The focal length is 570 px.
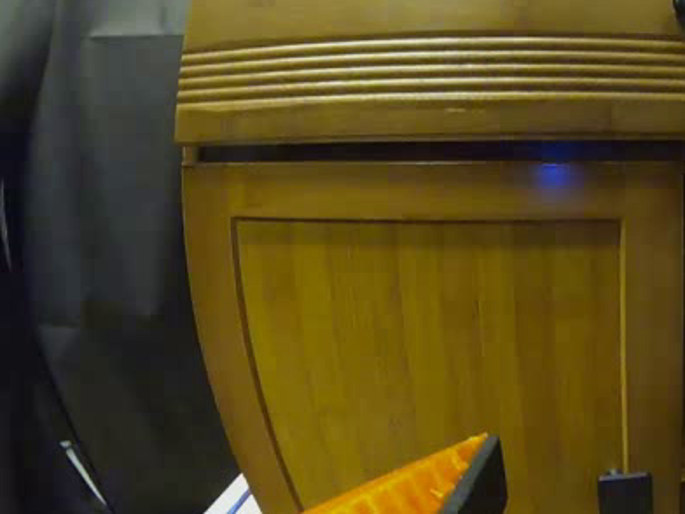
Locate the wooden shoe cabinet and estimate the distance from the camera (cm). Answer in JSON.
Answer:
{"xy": [607, 72], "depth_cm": 23.3}

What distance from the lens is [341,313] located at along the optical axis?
30.6 centimetres

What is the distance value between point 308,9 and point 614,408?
0.298m

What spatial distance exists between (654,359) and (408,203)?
0.162 metres

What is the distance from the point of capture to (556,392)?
28.4 cm

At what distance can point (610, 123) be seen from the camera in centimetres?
23.6

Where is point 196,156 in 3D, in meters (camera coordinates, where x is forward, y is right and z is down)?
(0.314, -0.088, -0.058)

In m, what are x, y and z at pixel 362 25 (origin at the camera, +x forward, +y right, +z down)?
(0.269, 0.001, -0.130)

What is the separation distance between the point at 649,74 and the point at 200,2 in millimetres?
260

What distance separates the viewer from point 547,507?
0.308m

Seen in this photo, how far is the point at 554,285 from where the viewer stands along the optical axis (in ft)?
0.890

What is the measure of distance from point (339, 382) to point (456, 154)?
0.512 feet

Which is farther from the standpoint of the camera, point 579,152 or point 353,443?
point 353,443

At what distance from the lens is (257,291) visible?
0.318 metres

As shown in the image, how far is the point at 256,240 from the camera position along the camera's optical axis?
1.020 ft

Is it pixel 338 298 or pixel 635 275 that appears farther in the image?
pixel 338 298

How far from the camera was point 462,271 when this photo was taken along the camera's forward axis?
28.2cm
